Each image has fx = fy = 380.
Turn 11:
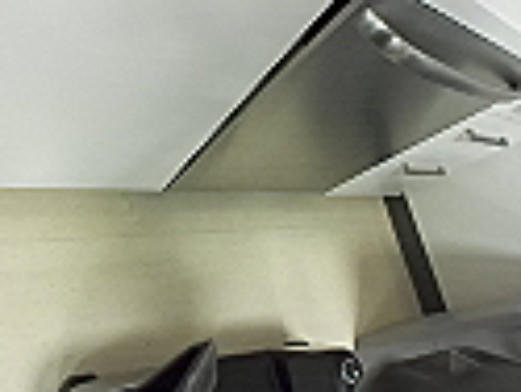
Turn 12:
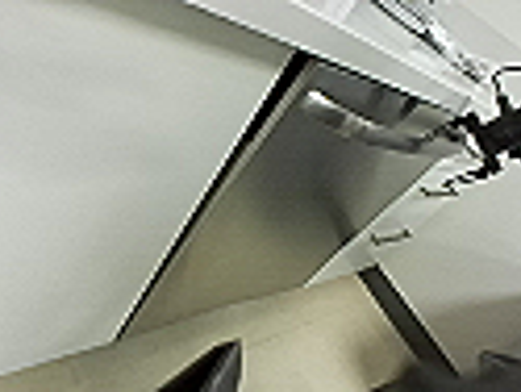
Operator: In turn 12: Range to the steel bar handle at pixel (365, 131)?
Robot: 52.1 centimetres.
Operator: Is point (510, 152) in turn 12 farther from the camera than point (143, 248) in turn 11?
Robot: Nope.
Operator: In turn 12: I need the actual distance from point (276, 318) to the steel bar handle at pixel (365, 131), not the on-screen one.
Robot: 91.9 centimetres.
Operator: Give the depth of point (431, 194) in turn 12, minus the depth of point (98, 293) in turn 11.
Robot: 16.2 centimetres.
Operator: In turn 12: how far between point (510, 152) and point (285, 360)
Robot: 88.2 centimetres.
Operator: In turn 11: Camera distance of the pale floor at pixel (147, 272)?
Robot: 102.4 centimetres.
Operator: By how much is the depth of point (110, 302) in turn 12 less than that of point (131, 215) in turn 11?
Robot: 32.1 centimetres.
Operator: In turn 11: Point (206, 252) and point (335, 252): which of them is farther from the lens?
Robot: Point (335, 252).
